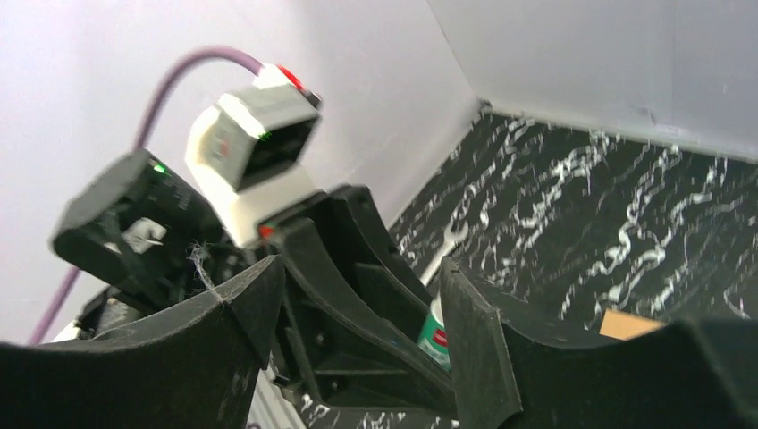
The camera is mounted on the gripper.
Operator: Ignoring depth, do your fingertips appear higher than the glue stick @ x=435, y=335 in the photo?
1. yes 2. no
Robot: 1. yes
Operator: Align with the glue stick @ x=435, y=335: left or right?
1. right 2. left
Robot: 1. right
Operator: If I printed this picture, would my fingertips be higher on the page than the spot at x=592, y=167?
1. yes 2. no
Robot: 2. no
